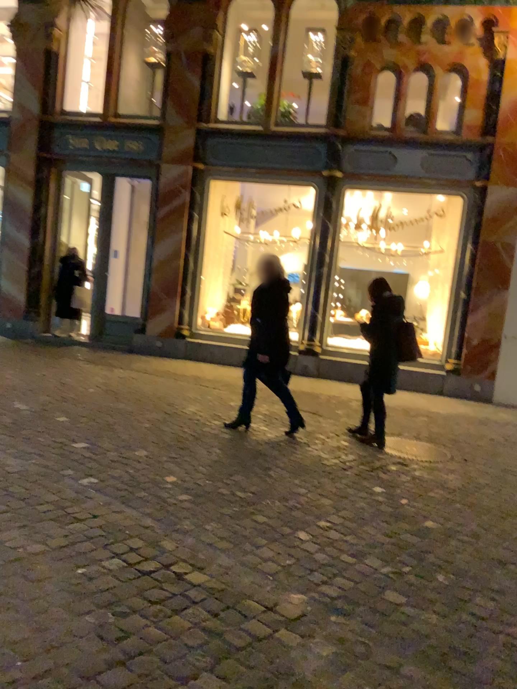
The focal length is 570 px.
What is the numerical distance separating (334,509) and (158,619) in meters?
1.52

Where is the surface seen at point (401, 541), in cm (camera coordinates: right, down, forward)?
(77, 109, 305)

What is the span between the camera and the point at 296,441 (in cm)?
474

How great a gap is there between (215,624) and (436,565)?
124 centimetres

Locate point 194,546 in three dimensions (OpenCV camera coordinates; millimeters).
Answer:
(-309, 1017, 2777)

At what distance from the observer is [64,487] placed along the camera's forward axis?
10.9 ft

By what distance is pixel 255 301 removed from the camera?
4.82 m

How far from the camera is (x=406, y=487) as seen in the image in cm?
390

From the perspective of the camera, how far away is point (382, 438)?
497cm

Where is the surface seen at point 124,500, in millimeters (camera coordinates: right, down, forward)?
(-753, 923, 3225)

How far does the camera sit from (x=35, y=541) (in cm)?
263

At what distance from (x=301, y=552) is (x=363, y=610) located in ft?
1.70

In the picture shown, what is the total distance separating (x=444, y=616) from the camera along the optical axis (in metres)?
2.39

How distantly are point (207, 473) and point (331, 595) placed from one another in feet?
4.98

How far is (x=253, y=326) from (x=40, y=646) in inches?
125

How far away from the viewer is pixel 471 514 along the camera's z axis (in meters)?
3.54

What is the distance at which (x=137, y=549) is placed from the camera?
267cm
